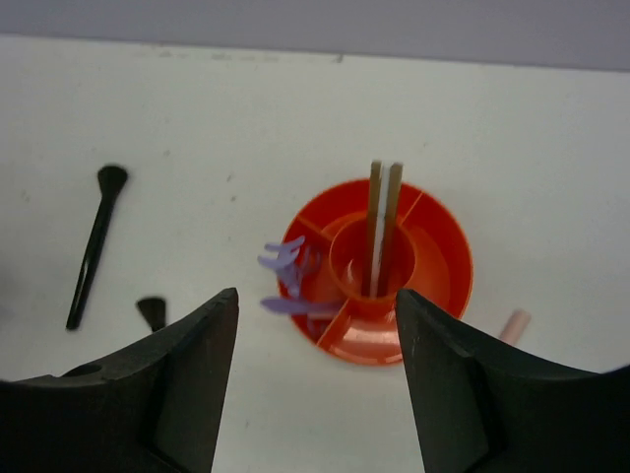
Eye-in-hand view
Tell me whether point 354,165 is closer to the camera than the cup at 433,265. Answer yes or no. -> no
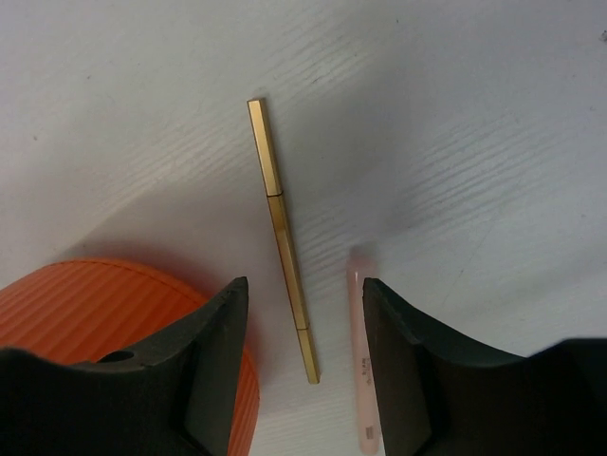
Tell me whether the slim tan stick at 280,228 is closer to the camera than the pale pink stick at 360,351. Answer yes or no. -> yes
